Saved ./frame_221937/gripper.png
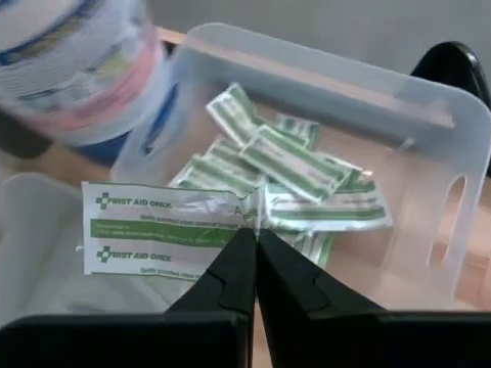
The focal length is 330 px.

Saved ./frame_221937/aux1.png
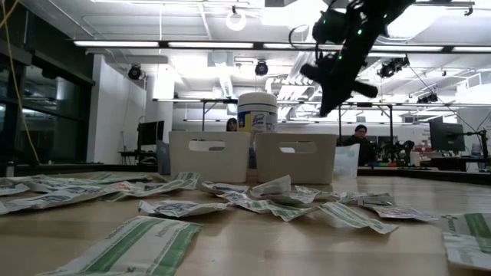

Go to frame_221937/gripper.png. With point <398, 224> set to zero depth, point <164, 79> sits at -1.4 inches.
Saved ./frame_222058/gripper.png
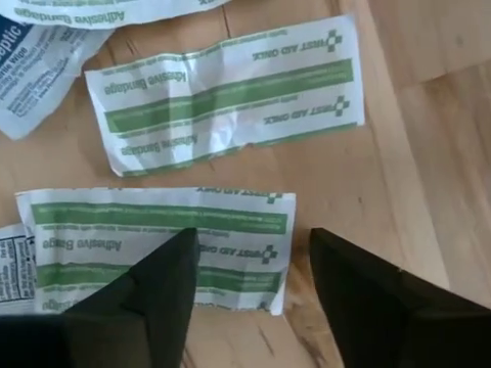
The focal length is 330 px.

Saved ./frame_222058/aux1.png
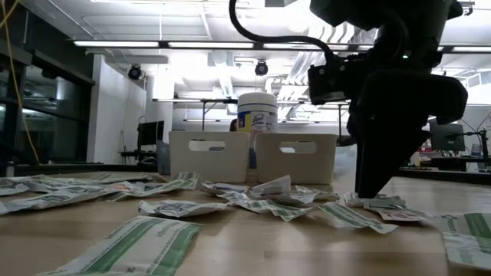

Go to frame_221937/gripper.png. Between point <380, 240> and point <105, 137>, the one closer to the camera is point <105, 137>.
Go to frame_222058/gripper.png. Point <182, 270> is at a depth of 3.2 inches.
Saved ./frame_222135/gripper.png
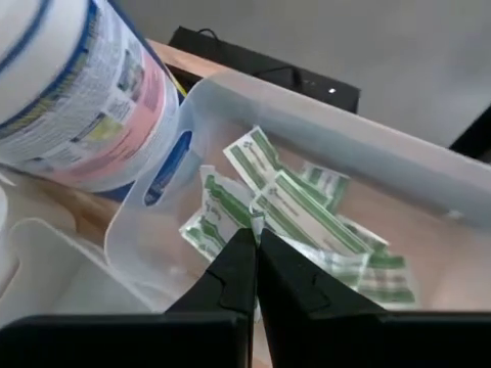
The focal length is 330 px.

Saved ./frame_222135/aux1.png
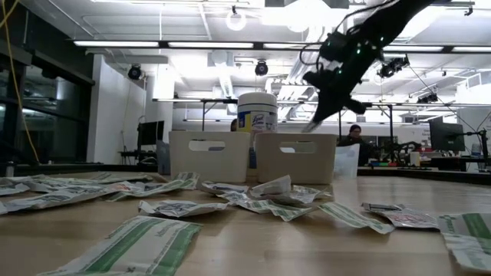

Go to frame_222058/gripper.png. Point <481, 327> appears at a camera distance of 1.8 inches.
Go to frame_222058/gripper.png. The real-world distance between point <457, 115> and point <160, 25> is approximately 3.4 inches.
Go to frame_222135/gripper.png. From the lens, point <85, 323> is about 1.3 inches away.
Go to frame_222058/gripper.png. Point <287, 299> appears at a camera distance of 4.0 inches.
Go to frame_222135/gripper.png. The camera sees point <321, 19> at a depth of 47.6 inches.
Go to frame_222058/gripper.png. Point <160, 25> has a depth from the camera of 3.5 inches.
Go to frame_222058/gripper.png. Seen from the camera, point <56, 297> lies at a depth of 3.6 inches.
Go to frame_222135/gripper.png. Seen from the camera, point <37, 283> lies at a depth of 9.6 inches.
